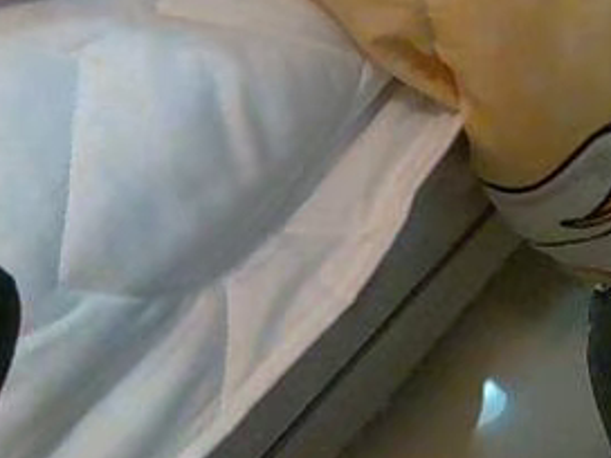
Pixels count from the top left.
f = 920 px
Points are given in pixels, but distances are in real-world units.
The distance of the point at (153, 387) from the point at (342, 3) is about 16.1 cm.
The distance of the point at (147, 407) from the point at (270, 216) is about 8.8 cm.
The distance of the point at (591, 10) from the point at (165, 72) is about 17.0 cm.
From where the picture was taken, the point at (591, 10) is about 37.2 cm away.
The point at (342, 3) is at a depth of 34.2 cm.
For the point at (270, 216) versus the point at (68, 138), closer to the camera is the point at (68, 138).
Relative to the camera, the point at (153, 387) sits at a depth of 35.1 cm.
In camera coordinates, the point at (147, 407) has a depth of 35.1 cm.
